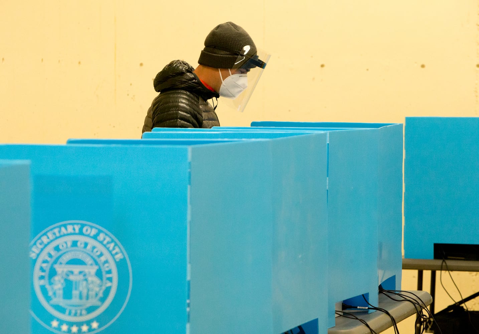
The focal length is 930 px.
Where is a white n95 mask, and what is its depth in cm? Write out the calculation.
Position in the image: (232, 85)
Endpoints: (219, 93), (247, 76)
Size in pixels = √((247 − 219)² + (93 − 76)²) = 33 px
Physical size ≈ 15.5 cm
Distance = focal length × physical size ÷ size in pixels = 930 × 15.5 ÷ 33 = 436.8 cm
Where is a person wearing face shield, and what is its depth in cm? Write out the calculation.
Position in the image: (207, 80)
Endpoints: (142, 131), (254, 44)
Size in pixels = √((254 − 142)² + (131 − 44)²) = 142 px
Physical size ≈ 67.0 cm
Distance = focal length × physical size ÷ size in pixels = 930 × 67.0 ÷ 142 = 438.8 cm
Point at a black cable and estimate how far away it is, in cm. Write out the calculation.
Position in the image: (386, 313)
Endpoints: (362, 295), (398, 329)
Size in pixels = √((398 − 362)² + (329 − 295)²) = 50 px
Physical size ≈ 18.4 cm
Distance = focal length × physical size ÷ size in pixels = 930 × 18.4 ÷ 50 = 342.2 cm
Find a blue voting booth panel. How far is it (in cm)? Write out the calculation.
Position in the image: (277, 219)
Endpoints: (256, 330), (260, 136)
Size in pixels = √((260 − 256)² + (330 − 136)²) = 194 px
Physical size ≈ 58.2 cm
Distance = focal length × physical size ÷ size in pixels = 930 × 58.2 ÷ 194 = 279.0 cm
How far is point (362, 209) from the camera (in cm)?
331.0
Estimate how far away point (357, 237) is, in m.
3.30
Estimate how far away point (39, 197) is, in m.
2.59
